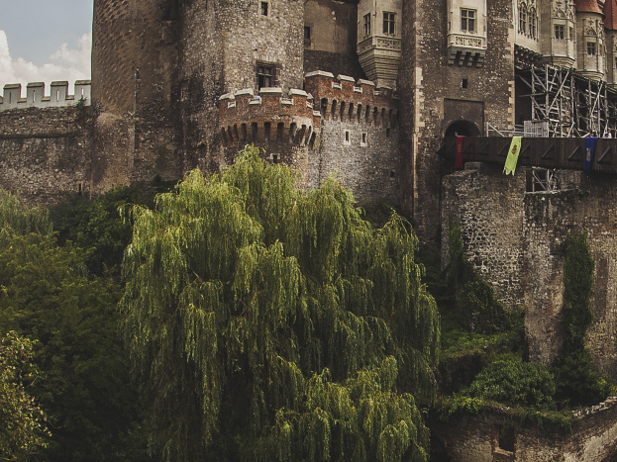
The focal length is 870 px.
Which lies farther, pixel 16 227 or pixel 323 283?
pixel 16 227

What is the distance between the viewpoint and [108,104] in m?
32.3

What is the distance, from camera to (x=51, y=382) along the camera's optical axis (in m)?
20.5

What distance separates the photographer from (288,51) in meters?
30.8

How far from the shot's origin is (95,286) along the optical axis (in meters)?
22.9

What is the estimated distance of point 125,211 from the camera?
92.0ft

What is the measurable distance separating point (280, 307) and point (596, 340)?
11.1m

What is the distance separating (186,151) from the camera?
102 ft

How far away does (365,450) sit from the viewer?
56.8 ft

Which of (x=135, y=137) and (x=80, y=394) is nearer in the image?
(x=80, y=394)

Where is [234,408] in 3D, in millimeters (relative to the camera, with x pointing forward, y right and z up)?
(18251, -1481, -3662)

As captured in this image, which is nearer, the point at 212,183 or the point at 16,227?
the point at 212,183

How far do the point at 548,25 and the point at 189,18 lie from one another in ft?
47.0

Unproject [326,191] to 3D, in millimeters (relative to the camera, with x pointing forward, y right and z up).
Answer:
(20064, 462, 917)

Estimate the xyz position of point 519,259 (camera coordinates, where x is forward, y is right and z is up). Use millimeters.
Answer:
(28531, 7090, -945)

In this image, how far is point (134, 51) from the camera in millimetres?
31540

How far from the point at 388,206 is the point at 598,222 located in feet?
27.6

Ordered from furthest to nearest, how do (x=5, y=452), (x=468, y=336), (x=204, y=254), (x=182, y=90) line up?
1. (x=182, y=90)
2. (x=468, y=336)
3. (x=204, y=254)
4. (x=5, y=452)

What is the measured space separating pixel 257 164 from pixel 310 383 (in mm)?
5259

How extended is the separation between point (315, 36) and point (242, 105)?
6.29 metres

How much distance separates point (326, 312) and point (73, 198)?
17126mm

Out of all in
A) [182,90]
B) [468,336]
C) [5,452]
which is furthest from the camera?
[182,90]

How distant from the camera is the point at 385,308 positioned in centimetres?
2044
